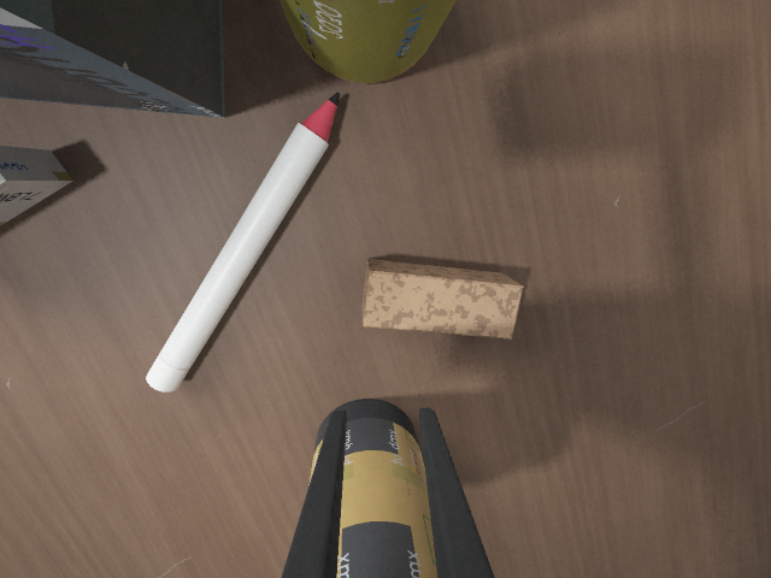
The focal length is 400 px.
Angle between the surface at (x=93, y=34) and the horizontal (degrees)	90 degrees
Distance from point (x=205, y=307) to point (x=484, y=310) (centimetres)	10.2 centimetres
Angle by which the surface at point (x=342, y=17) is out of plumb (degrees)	0 degrees
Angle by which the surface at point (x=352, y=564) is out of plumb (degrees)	0 degrees
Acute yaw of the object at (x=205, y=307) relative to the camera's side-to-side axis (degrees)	55 degrees
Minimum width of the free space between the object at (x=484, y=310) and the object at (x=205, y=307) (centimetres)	3.5 centimetres
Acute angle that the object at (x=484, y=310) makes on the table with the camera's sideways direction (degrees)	7 degrees
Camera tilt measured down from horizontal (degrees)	74 degrees
